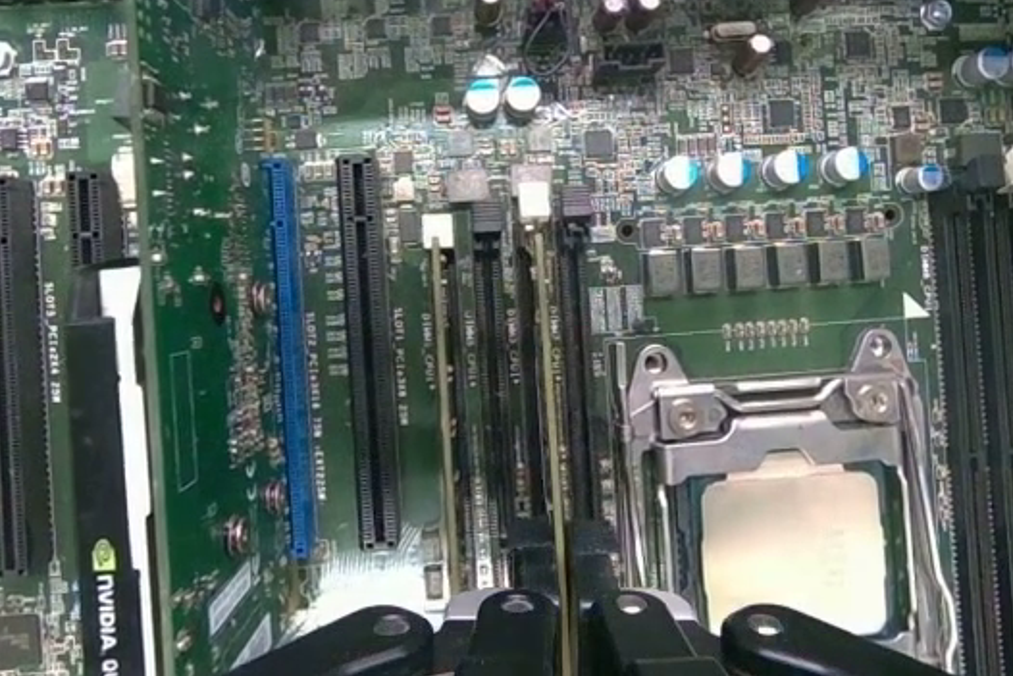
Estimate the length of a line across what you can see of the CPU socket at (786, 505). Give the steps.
Real span ≈ 7.6 cm
Edges: (620, 516), (932, 497)
Apparent span = √((932 − 620)² + (516 − 497)²) = 313 px
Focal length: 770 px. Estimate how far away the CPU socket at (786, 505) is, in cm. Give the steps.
Depth = focal length × real span ÷ apparent span = 770 × 7.6 ÷ 313 = 18.7 cm
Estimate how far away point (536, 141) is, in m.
0.184
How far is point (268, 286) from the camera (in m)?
0.163
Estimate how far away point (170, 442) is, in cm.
11.3
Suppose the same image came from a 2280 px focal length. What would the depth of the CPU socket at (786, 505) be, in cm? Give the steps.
Depth = focal length × real span ÷ apparent span = 2280 × 7.6 ÷ 313 = 55.4 cm
